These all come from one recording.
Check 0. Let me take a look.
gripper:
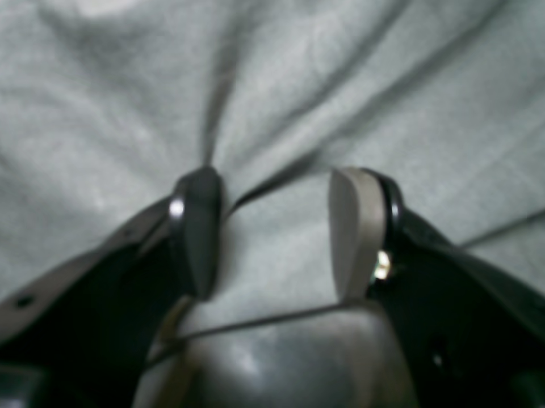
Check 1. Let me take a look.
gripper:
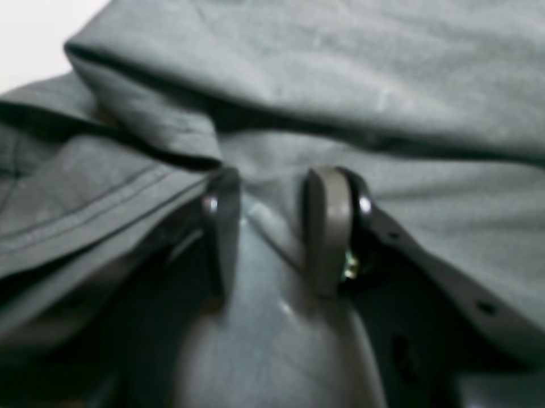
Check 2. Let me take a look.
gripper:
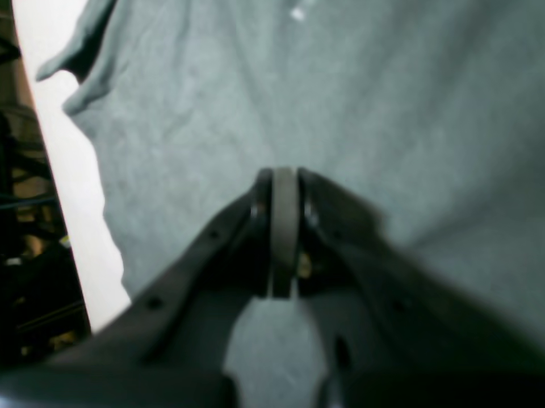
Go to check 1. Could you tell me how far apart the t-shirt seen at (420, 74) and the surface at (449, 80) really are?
12 mm

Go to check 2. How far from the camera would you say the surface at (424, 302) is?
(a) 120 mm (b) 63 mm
(b) 63 mm

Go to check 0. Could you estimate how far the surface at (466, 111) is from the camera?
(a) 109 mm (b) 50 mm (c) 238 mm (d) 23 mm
(a) 109 mm

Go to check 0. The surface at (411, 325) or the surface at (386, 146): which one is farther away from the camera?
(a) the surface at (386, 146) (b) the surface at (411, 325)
(a) the surface at (386, 146)

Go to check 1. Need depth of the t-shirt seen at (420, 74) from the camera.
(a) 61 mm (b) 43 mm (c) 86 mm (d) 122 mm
(d) 122 mm

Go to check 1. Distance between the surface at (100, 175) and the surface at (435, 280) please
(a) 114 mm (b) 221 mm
(a) 114 mm

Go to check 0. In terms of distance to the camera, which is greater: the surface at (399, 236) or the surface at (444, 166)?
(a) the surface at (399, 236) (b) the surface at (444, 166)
(b) the surface at (444, 166)

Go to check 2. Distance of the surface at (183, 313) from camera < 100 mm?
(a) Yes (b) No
(a) Yes

